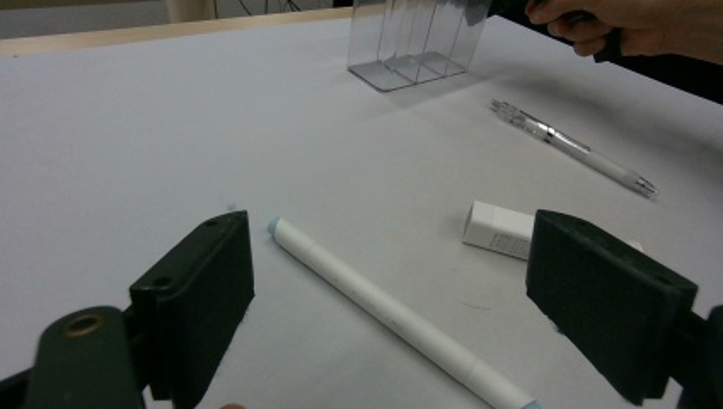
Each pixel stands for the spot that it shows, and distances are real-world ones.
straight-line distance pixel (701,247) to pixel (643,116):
195 mm.
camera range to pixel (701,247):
241 mm.
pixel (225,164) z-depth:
239 mm.
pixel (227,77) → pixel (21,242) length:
204 mm.
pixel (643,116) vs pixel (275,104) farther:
Pixel (643,116).
